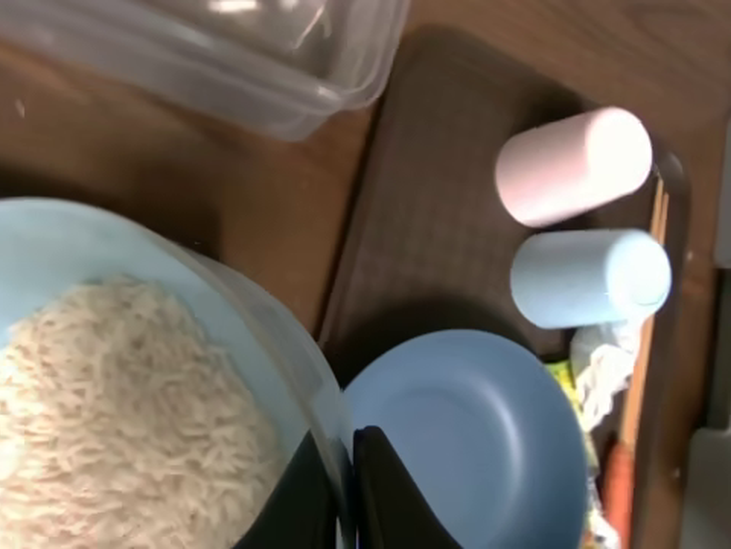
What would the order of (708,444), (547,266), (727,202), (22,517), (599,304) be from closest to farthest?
(22,517)
(599,304)
(547,266)
(708,444)
(727,202)

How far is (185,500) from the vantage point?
139 mm

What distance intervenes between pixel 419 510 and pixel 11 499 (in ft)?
0.458

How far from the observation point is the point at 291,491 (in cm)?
6.6

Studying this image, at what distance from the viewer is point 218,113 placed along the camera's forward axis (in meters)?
0.300

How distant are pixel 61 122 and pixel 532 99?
0.337 metres

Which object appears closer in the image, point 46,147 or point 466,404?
point 46,147

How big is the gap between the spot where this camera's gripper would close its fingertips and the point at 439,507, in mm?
283

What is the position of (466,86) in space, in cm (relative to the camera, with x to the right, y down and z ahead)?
(7.6, -14.3, 37.9)

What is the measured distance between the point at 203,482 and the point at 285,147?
23.4cm

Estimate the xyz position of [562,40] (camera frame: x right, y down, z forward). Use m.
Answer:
(0.166, -0.198, 0.424)

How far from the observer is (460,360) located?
13.23 inches

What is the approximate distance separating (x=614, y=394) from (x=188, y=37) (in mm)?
397

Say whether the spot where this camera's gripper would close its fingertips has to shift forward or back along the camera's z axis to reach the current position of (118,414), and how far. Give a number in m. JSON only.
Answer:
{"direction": "forward", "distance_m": 0.048}

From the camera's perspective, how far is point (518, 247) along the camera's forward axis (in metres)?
0.388

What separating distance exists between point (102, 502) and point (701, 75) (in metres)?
0.590

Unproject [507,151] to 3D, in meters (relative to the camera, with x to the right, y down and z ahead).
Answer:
(0.108, -0.093, 0.381)

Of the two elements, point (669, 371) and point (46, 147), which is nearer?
point (46, 147)

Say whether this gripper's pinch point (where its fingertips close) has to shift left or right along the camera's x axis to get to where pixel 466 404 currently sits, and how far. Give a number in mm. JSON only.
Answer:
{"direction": "right", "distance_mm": 77}

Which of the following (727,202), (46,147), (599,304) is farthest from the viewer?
(727,202)

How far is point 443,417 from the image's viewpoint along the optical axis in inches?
13.70

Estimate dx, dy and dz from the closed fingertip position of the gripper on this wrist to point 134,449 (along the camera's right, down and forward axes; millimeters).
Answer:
(-63, 17, 47)

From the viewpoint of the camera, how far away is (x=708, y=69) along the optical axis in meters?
0.493

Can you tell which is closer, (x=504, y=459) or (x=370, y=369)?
(x=370, y=369)

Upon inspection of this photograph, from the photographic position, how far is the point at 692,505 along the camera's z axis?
0.430 m

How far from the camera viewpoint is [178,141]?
299 millimetres

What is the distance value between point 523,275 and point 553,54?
19.6 centimetres
